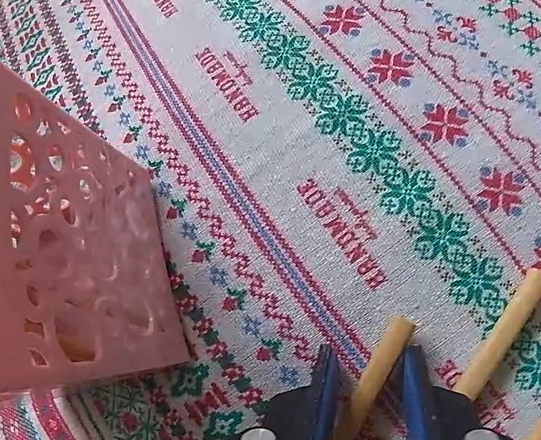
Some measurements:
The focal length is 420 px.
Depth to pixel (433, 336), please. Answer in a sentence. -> Pixel (433, 336) sits about 11.5 centimeters away.
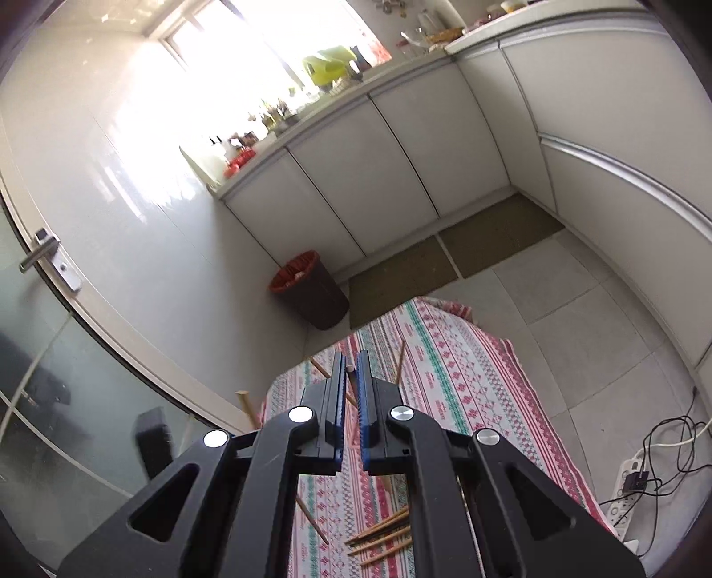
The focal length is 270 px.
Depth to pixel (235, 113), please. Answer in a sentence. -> Pixel (235, 113) sits about 131.8 centimeters away.
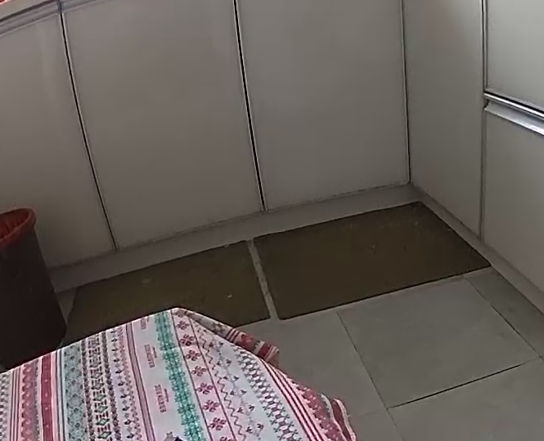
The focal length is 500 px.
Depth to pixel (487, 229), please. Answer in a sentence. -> Pixel (487, 229) sits about 94.5 centimeters away.
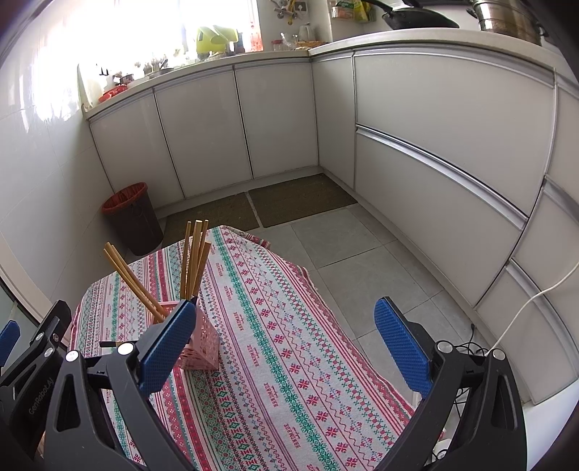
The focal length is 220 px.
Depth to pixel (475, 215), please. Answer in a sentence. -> Pixel (475, 215) sits about 40.5 centimeters away.
